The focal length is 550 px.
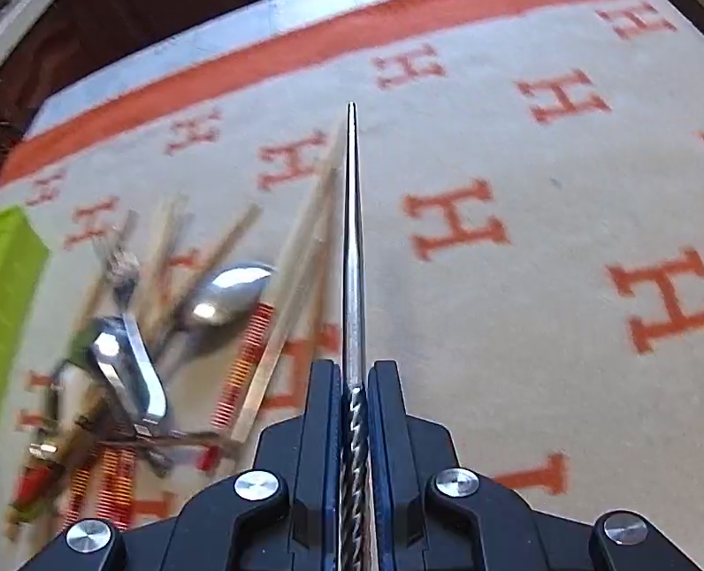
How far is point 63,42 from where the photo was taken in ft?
2.65

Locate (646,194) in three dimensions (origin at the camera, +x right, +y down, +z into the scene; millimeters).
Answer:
(148, -43, 241)

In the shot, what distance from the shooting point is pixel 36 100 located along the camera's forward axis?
73.3 cm

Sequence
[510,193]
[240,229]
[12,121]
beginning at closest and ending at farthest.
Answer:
[510,193]
[240,229]
[12,121]

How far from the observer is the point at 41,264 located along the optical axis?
373mm

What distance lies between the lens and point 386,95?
0.35 m

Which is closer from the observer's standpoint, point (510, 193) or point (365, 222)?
point (510, 193)

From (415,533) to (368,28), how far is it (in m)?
0.42

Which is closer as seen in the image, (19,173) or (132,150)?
(132,150)

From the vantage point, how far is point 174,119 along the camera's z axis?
42.8cm

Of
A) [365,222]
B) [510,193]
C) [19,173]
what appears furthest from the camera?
[19,173]

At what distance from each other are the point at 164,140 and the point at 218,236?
0.14 meters

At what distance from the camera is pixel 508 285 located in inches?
9.54

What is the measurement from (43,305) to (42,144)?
26.1 cm

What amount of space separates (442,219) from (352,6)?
0.940ft

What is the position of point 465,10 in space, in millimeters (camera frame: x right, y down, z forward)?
(91, -217, 384)

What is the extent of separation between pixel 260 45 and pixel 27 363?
336 mm

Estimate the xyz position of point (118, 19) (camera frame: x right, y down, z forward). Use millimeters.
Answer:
(-472, -528, 919)

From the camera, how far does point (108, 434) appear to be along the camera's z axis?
0.846 feet

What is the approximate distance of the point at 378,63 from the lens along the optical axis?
1.235 ft

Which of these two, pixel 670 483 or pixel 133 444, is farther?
pixel 133 444

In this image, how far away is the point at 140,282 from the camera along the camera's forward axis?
1.063 feet

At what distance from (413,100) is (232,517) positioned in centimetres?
31.5
